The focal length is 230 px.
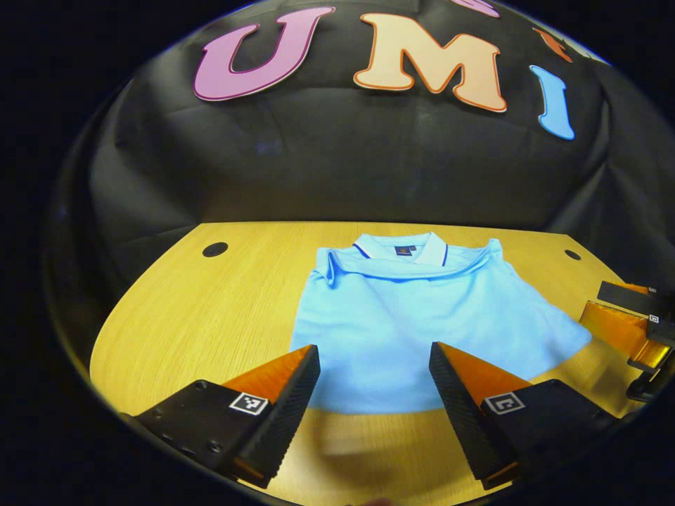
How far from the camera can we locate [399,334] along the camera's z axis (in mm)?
209

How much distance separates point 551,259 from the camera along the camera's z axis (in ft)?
1.01

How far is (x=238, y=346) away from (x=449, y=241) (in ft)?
1.30

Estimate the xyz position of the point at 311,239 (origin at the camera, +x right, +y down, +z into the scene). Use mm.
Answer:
(-49, -27, 410)

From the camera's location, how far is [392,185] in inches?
16.84

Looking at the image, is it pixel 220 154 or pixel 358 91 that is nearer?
pixel 358 91

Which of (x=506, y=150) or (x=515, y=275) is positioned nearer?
(x=515, y=275)

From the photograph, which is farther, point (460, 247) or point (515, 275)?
point (460, 247)

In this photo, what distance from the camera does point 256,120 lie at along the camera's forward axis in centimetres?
35.6

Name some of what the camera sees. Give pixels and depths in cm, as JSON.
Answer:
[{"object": "light blue polo shirt", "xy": [411, 316], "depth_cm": 23.1}, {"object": "wooden table", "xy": [207, 316], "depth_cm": 24.2}]

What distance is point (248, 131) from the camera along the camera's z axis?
369mm

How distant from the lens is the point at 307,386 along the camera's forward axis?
109mm

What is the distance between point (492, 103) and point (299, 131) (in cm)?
41.2

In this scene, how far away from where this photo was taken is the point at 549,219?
417 mm

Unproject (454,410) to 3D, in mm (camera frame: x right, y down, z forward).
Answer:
(52, 87, 72)

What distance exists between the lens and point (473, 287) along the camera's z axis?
263mm

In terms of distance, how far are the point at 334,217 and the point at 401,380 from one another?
0.39 meters

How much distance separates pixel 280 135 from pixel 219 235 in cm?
26.5
